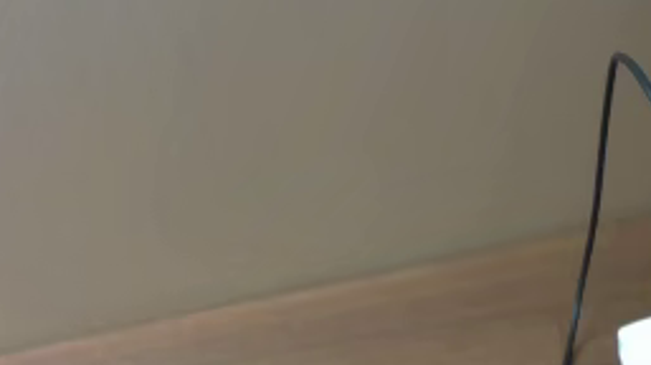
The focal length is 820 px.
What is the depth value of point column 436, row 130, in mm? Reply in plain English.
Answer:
From the lens, point column 436, row 130 is about 594 mm away.
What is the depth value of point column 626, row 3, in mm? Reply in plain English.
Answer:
From the lens, point column 626, row 3 is about 553 mm away.
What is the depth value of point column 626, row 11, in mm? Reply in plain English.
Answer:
From the lens, point column 626, row 11 is about 555 mm away.
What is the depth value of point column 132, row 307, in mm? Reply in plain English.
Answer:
From the lens, point column 132, row 307 is about 663 mm away.
